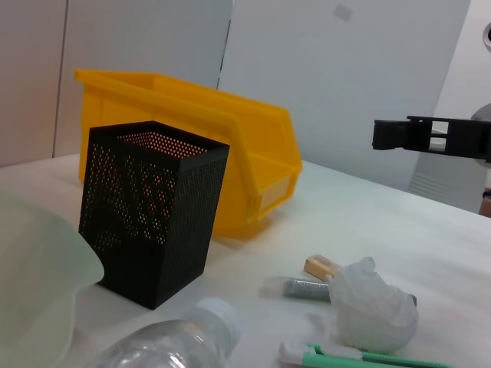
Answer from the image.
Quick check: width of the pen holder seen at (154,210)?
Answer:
97 millimetres
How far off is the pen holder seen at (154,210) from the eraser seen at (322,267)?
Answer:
175 millimetres
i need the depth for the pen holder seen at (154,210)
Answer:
302 millimetres
